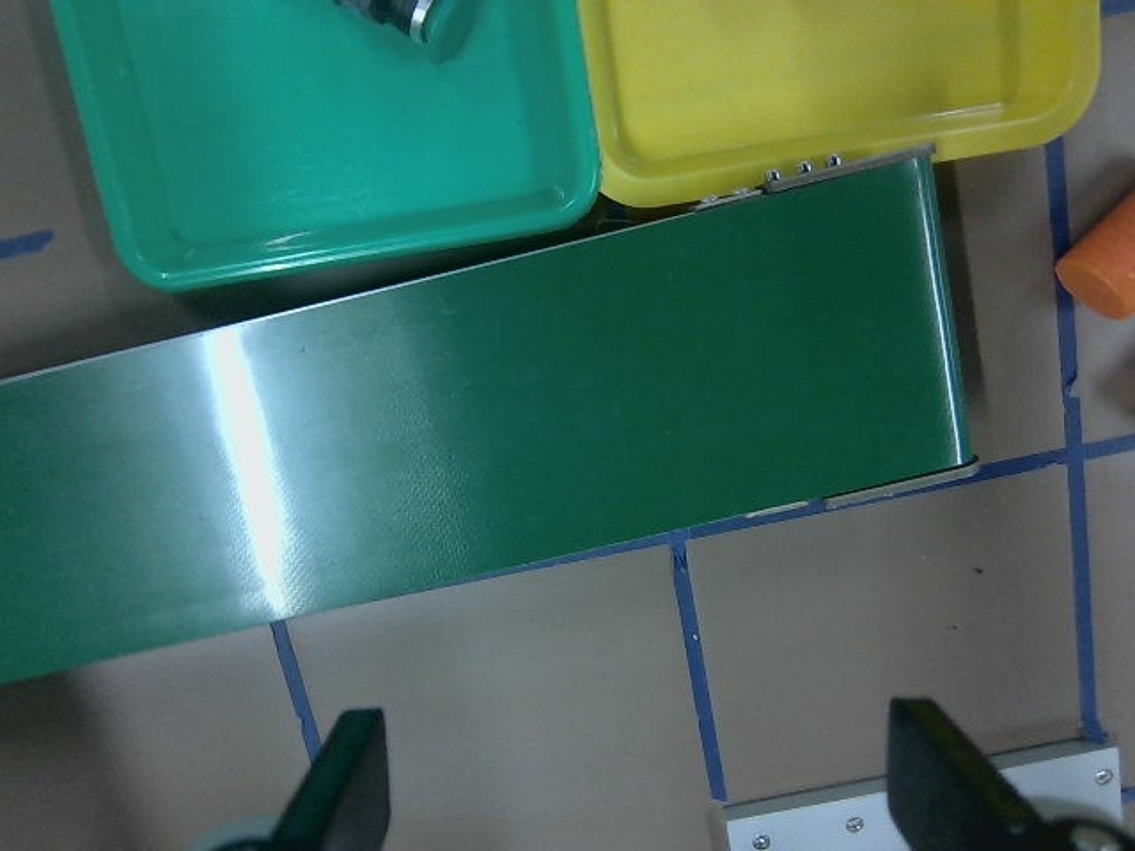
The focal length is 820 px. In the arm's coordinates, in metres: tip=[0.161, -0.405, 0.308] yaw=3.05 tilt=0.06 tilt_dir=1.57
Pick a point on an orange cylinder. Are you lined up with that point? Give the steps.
Orange cylinder: at (1096, 270)
Spot straight below the gripper: (593, 458)
Error right in the image ≈ 0.262 m
Error up in the image ≈ 0.085 m
Image right, in the arm's axes = (cos(yaw), sin(yaw)) = (cos(3.05), sin(3.05)) = (-0.996, 0.091)
Image up, in the arm's axes = (-sin(yaw), cos(yaw)) = (-0.091, -0.996)
Move = error right × image right + error up × image up = 0.262 × (-0.996, 0.091) + 0.085 × (-0.091, -0.996) = (-0.269, -0.061) m
New position = tip + move = (0.161, -0.405) + (-0.269, -0.061) = (-0.108, -0.466) m
Distance to move = √((-0.269)² + (-0.061)²) = 0.276 m
Lined up (within 0.02 m)? 0.276 ≥ 0.02, so no
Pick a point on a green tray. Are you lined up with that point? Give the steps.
Green tray: at (270, 137)
Spot straight below the gripper: (593, 458)
Error right in the image ≈ -0.165 m
Error up in the image ≈ 0.165 m
Image right, in the arm's axes = (cos(yaw), sin(yaw)) = (cos(3.05), sin(3.05)) = (-0.996, 0.091)
Image up, in the arm's axes = (-sin(yaw), cos(yaw)) = (-0.091, -0.996)
Move = error right × image right + error up × image up = -0.165 × (-0.996, 0.091) + 0.165 × (-0.091, -0.996) = (0.149, -0.179) m
New position = tip + move = (0.161, -0.405) + (0.149, -0.179) = (0.310, -0.584) m
Distance to move = √(0.149² + (-0.179)²) = 0.233 m
Lined up (within 0.02 m)? 0.233 ≥ 0.02, so no
